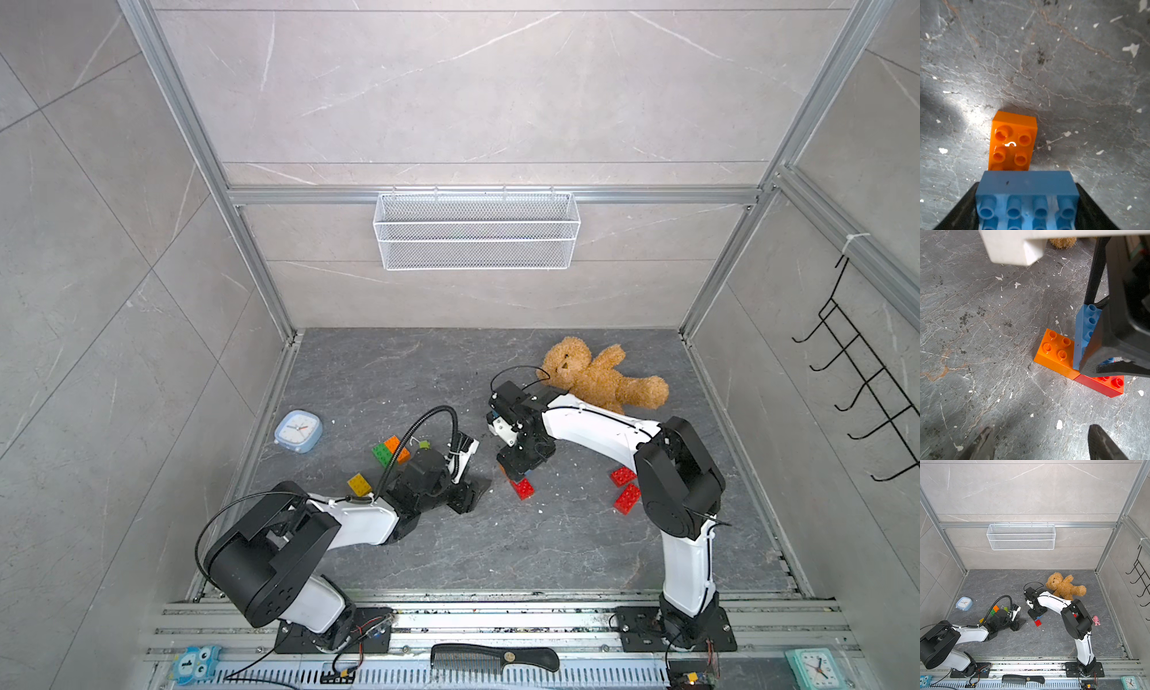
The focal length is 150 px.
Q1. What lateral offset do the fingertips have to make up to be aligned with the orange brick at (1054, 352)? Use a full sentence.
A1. The lateral move that lines the hand up with the orange brick at (1054, 352) is 1.2 centimeters to the right.

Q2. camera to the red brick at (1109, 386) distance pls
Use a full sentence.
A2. The red brick at (1109, 386) has a depth from the camera of 15.8 centimeters.

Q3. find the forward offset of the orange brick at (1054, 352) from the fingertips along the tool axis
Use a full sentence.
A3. The along-axis distance from the fingertips to the orange brick at (1054, 352) works out to 7.6 centimeters.

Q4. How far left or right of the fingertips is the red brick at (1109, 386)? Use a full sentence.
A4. Lining my fingers up with the red brick at (1109, 386) takes a sideways move of 6.8 centimeters to the right.

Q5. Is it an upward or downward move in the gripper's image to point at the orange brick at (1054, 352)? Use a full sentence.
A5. To be aimed dead at the orange brick at (1054, 352), I should move in my camera view up.

